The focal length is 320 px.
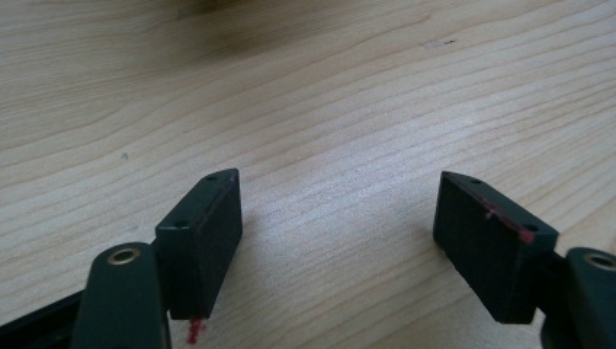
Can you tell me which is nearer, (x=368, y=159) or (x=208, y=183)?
(x=208, y=183)

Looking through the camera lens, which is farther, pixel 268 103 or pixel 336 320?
pixel 268 103

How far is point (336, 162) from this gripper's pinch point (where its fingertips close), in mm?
14

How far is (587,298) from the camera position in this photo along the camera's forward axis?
52mm

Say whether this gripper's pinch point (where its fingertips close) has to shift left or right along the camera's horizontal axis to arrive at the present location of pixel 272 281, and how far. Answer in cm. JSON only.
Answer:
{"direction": "left", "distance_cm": 2.1}

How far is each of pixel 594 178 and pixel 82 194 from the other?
0.189 meters

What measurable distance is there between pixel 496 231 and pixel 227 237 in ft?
0.206

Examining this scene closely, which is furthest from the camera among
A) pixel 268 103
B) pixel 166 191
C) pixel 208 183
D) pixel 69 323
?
pixel 268 103

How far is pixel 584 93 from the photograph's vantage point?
0.450ft

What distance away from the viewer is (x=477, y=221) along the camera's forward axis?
0.075 m

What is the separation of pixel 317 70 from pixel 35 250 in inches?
4.94

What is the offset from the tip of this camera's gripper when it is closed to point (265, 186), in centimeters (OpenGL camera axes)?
(-2.5, 0.3, -0.1)

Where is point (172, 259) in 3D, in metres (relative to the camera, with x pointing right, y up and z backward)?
(-0.028, -0.017, -0.064)

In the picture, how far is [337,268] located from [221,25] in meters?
0.132

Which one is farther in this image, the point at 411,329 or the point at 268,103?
the point at 268,103

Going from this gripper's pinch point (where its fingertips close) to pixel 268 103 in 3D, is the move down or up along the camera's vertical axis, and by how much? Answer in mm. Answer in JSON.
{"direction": "up", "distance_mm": 38}

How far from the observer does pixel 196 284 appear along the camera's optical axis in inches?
2.57

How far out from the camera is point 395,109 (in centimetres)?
13.3

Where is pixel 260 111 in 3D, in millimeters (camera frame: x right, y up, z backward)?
(-20, 27, -132)

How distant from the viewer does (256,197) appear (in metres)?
0.113

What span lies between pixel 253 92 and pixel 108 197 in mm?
70

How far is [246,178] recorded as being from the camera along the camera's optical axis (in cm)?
11.7

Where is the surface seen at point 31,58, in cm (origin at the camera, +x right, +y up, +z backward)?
(-13.0, 5.4, -14.7)

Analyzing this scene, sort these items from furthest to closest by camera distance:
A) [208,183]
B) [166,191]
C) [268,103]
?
[268,103] → [166,191] → [208,183]

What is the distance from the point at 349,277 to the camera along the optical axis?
9.9 cm

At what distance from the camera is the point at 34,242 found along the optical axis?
4.11 inches
